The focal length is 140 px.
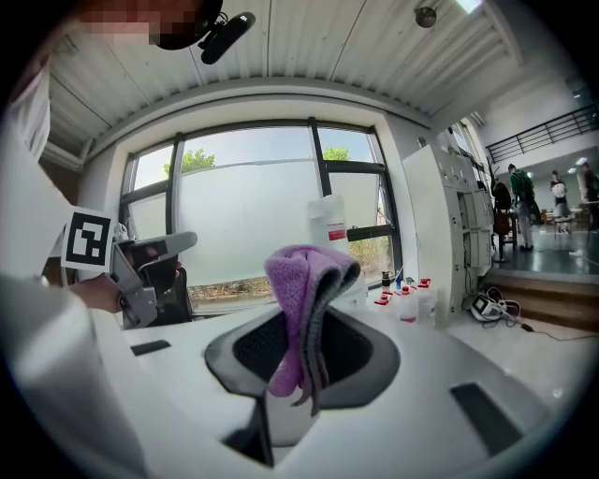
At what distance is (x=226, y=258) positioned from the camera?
4.351ft

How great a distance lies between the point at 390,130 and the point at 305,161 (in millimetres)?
1177

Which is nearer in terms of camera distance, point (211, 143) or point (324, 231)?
point (324, 231)

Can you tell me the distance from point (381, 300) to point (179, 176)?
243.9 cm

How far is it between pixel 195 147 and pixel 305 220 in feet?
5.341

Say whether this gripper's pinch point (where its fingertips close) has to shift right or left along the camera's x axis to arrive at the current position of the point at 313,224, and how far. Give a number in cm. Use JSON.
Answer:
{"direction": "right", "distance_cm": 6.6}

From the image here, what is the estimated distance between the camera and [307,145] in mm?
1510

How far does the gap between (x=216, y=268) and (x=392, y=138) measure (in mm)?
2503

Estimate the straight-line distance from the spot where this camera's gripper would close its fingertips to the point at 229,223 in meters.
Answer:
1.454

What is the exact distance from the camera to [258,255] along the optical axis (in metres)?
1.381

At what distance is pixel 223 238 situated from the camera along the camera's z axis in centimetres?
132.8

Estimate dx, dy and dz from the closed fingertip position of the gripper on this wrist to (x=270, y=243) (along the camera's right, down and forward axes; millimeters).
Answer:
(-329, 25, 1296)

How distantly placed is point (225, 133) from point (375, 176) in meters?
1.962

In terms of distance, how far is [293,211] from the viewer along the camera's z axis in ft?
4.753

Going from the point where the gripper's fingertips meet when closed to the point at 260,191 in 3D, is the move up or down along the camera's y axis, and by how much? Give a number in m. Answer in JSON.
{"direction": "up", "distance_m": 0.519}

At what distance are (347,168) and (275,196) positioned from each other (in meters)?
0.894

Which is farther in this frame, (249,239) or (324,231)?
(249,239)

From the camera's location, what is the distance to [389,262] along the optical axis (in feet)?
5.550

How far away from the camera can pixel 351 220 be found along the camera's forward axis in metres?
1.572

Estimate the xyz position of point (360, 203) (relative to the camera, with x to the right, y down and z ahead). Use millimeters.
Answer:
(688, -389, 1597)

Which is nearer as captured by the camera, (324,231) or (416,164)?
(324,231)

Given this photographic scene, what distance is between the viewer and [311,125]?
4.736ft

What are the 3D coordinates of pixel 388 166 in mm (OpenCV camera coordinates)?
(1094, -896, 1537)

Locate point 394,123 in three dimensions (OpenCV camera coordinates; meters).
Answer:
(1.214, -1.507, 1.381)

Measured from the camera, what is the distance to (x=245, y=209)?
137.2cm
